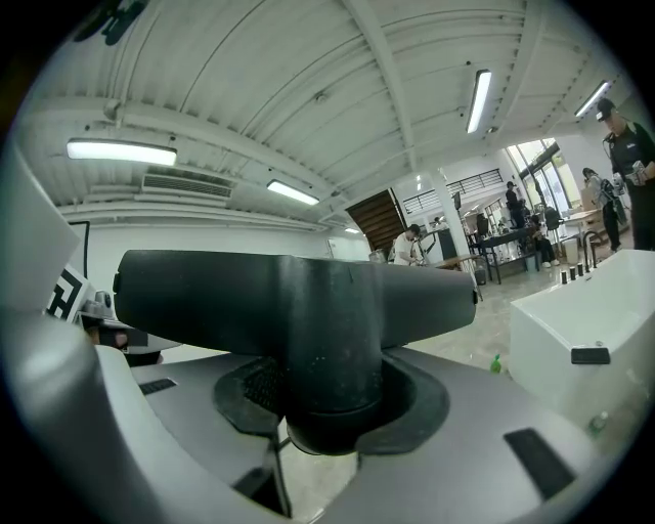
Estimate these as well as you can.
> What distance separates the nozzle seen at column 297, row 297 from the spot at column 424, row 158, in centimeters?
They're about 391.5 cm apart.
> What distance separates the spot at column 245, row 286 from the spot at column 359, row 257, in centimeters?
They're about 610.4 cm apart.
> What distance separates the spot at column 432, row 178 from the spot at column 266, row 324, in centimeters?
They're about 384.0 cm apart.
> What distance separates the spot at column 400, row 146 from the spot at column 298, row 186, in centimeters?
They're about 198.1 cm apart.
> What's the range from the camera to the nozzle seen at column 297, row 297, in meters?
Roughly 0.078 m from the viewpoint.
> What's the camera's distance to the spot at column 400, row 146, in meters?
Depth: 2.188 m.
